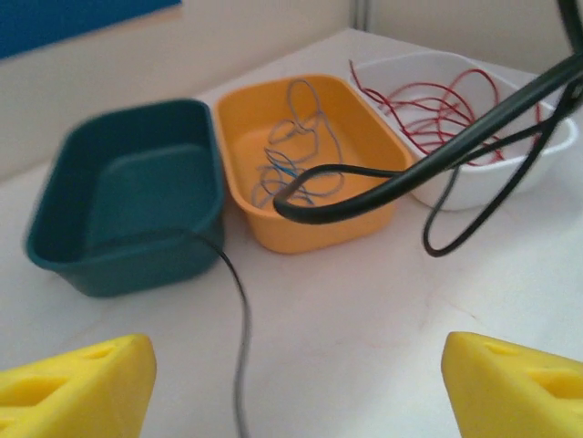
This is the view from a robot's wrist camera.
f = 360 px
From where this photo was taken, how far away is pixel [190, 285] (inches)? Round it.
13
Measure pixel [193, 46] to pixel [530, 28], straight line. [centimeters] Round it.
54
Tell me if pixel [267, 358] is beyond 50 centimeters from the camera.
nope
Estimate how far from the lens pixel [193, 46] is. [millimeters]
554
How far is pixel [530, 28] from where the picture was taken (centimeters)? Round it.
57
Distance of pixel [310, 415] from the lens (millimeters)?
238
